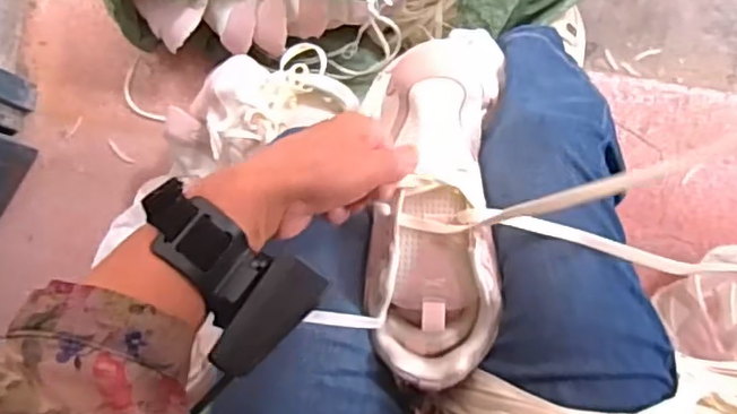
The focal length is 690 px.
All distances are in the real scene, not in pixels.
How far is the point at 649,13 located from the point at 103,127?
0.78 metres

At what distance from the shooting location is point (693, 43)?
0.96 m

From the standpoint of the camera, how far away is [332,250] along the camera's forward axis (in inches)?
18.68

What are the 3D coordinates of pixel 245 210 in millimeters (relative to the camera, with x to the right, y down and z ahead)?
(-61, 2, 345)

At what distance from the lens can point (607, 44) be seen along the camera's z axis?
0.96 m

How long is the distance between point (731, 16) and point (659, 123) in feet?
0.66

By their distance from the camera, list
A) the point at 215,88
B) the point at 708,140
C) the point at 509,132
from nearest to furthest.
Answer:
1. the point at 509,132
2. the point at 215,88
3. the point at 708,140

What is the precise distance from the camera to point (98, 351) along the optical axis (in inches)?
11.74

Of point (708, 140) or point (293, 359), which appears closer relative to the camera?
point (293, 359)

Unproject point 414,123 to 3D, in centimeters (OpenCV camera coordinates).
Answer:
(3.2, -5.8, 48.4)

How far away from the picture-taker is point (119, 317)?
12.02 inches

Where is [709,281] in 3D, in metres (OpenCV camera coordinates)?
(0.402, 0.087, 0.813)

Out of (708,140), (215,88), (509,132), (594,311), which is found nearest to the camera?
(594,311)

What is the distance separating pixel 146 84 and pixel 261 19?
0.24 m

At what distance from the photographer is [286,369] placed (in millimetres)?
463

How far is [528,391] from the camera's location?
461 millimetres

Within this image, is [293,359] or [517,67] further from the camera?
[517,67]

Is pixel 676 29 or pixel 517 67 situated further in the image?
pixel 676 29

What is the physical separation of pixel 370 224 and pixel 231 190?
0.18 m

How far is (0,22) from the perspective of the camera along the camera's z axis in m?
0.95

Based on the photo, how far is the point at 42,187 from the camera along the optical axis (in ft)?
3.21

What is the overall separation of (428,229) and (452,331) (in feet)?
0.29

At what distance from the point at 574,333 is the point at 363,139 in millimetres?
196
